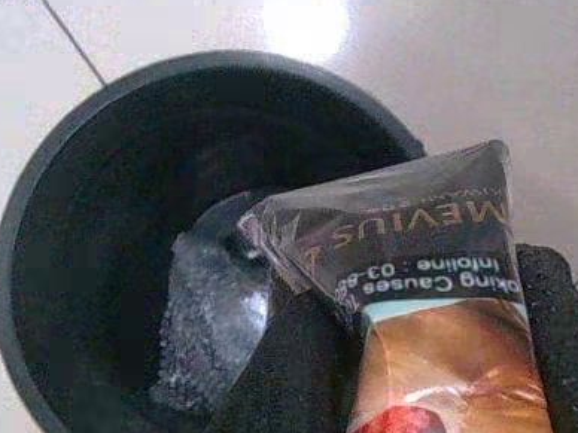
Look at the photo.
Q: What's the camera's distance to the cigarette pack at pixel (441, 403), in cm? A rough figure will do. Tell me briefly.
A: The depth of the cigarette pack at pixel (441, 403) is 6 cm.
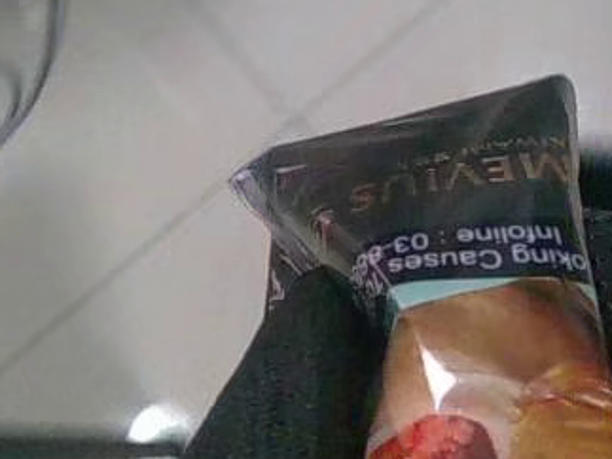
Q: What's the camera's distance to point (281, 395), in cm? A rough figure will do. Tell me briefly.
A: The depth of point (281, 395) is 7 cm.
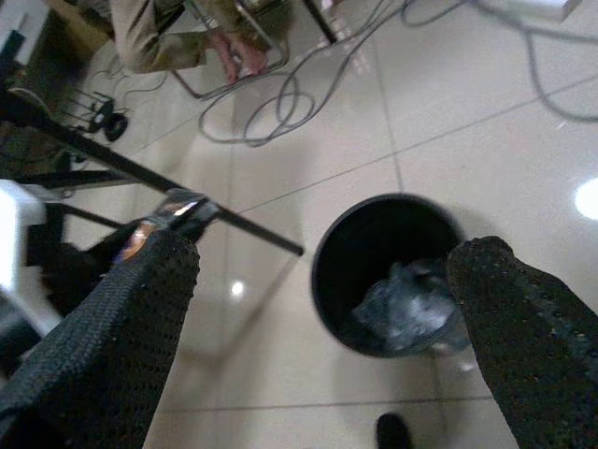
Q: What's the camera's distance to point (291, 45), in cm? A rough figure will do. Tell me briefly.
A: The depth of point (291, 45) is 128 cm.
